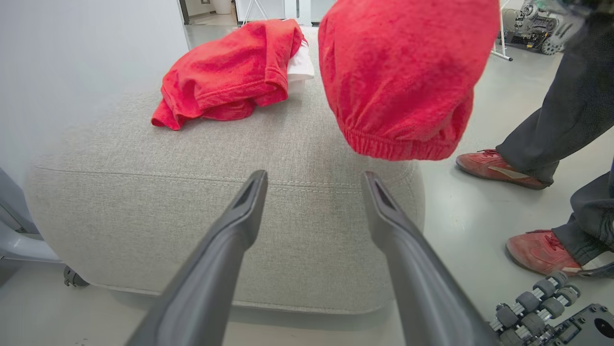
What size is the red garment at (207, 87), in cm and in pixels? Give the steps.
Real size ≈ 20.1 cm
Opposite edges: (154, 112), (299, 46)
Apparent size = sqrt((299 - 154)^2 + (112 - 46)^2) = 159 px
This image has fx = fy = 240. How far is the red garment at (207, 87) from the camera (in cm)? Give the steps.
Depth = focal length * real size / apparent size = 240 * 20.1 / 159 = 30.3 cm
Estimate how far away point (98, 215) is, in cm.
26.4
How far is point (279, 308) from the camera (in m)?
0.34
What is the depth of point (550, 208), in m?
0.63
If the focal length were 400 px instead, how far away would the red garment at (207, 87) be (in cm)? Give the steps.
Depth = focal length * real size / apparent size = 400 * 20.1 / 159 = 50.6 cm
